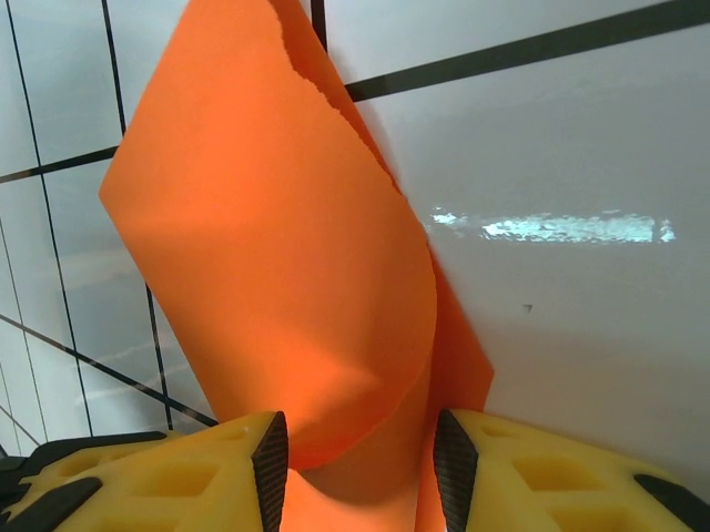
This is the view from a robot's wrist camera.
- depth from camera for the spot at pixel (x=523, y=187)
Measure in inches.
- Depth: 2.9 in.
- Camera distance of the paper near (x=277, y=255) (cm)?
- Roughly 11.2 cm.
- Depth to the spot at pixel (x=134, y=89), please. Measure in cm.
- About 14.9 cm.
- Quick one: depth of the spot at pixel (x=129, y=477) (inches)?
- Somewhere near 2.5 in.
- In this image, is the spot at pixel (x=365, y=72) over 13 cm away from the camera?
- No.
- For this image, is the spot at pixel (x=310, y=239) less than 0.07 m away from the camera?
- No.
